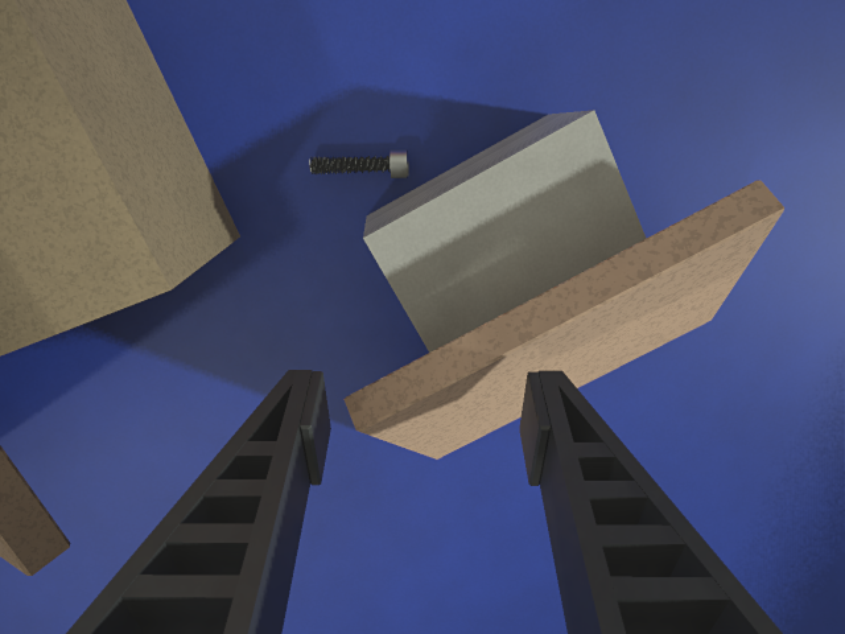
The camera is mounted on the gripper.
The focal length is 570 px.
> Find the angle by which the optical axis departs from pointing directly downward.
~19°
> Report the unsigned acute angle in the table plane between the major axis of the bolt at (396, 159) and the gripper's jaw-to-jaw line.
~1°
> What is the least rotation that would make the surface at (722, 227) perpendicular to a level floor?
~49°
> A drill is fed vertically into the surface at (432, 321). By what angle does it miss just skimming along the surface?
~90°
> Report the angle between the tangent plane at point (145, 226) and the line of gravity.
~0°
